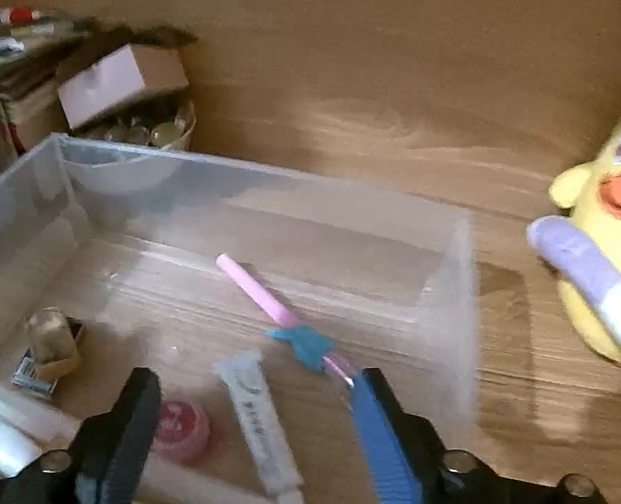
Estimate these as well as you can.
(1) Range to the point seen at <303, 346>?
Solution: about 216mm
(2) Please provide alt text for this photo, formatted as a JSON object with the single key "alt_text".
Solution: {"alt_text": "A clear plastic bin holding a few small items, with a yellow plush toy to its right and gripper fingers in the foreground."}
(3) What distance is the round red jar seen at <182, 427> from the camera at?
Solution: about 172mm
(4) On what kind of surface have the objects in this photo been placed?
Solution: The objects rest on a brown surface with a wood-grain appearance.
(5) please estimate depth for the white tube seen at <262, 423>
Solution: about 179mm
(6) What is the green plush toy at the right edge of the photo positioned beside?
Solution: The plush toy is yellow, beside the bin.
